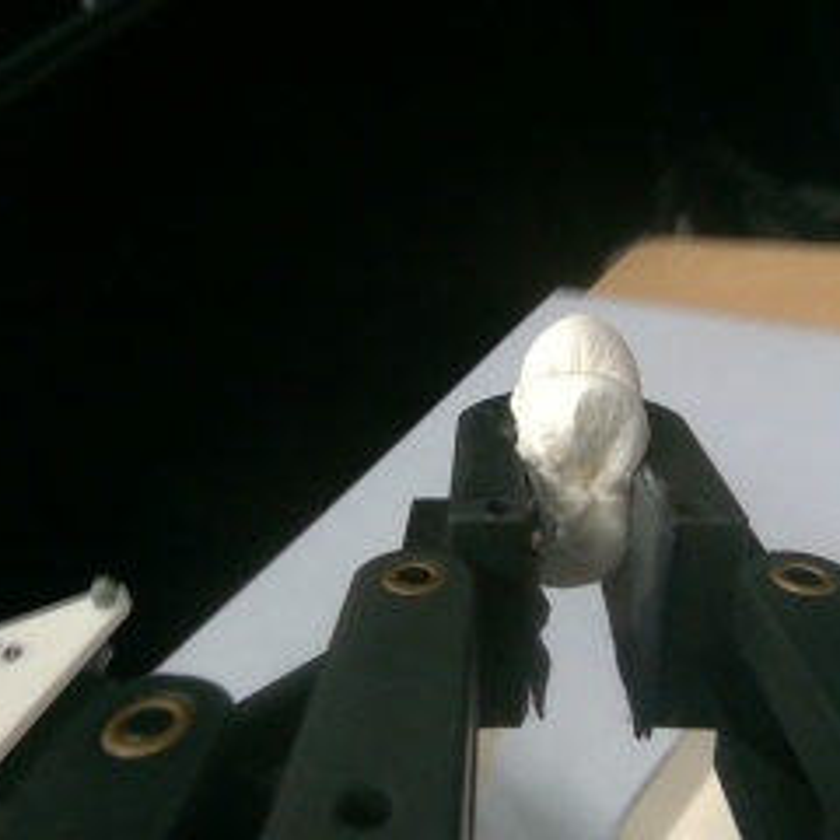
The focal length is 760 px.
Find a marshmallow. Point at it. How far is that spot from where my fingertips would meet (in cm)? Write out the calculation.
Where the fingertips would meet: at (549, 463), depth ≈ 11.2 cm
Marshmallow: at (579, 421), depth ≈ 9.1 cm
Forward = object depth − fingertip depth = 9.1 − 11.2 = -2.1 cm
Right of the fingertips ≈ 0.2 cm
Down from the fingertips ≈ -0.6 cm
Total distance = √(forward² + right² + down²) = √((-2.1)² + 0.2² + (-0.6)²) = 2.2 cm
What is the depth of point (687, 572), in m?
0.078
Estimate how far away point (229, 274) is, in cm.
106.5
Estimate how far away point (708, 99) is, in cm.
138.3
